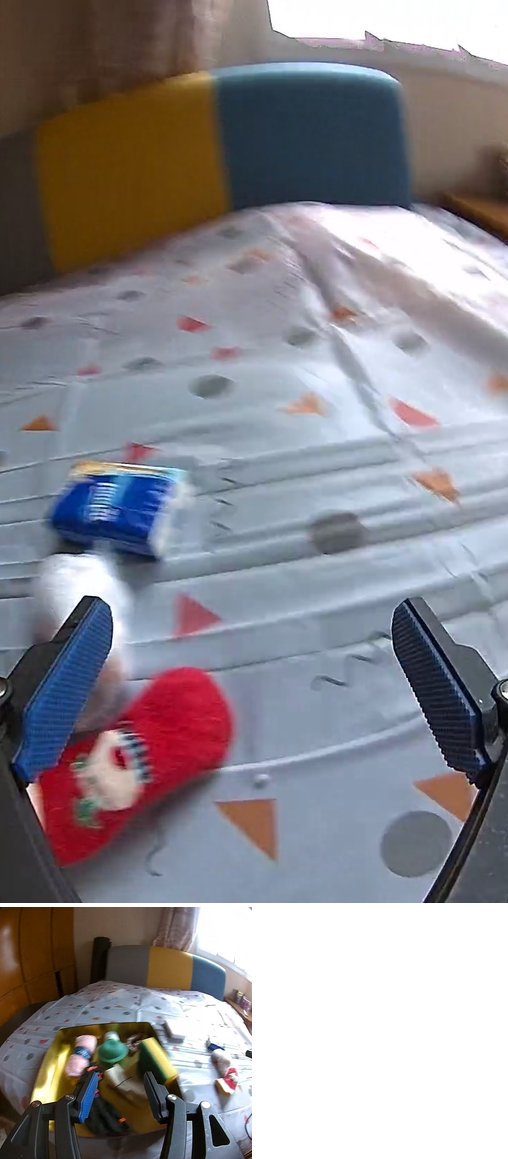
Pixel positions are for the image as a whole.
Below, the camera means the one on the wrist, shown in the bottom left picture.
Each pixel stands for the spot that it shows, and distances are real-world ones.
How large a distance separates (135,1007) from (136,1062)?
0.315m

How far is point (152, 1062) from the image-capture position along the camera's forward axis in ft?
0.707

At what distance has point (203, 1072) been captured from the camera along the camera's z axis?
0.883 ft

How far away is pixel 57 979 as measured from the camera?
0.986m

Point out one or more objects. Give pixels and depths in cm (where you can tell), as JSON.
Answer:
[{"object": "pink towel roll", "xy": [82, 1054], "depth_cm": 25.9}, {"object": "sock", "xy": [225, 1077]}, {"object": "green-and-yellow sponge", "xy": [154, 1060], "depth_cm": 21.0}, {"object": "beige cloth", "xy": [123, 1081], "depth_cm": 22.0}, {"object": "gold tray", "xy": [49, 1062], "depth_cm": 24.2}, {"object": "green hat", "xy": [112, 1051], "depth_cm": 27.1}]

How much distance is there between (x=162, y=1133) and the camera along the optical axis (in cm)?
15.3

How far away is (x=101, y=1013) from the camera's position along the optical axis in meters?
0.482

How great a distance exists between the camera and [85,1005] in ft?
1.829

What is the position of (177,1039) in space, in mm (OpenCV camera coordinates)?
(173, 19, 373)

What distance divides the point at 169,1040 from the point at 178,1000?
1.443 feet

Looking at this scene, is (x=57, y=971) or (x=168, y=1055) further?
(x=57, y=971)

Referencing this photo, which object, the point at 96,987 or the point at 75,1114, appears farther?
the point at 96,987

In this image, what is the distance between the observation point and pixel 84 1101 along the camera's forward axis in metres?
0.070

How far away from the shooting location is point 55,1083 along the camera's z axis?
228 mm

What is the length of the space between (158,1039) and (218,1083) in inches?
8.39

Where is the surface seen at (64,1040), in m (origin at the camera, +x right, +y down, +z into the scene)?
(-0.191, 0.021, 0.336)

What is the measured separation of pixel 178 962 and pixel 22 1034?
1161 millimetres

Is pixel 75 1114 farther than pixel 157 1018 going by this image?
No
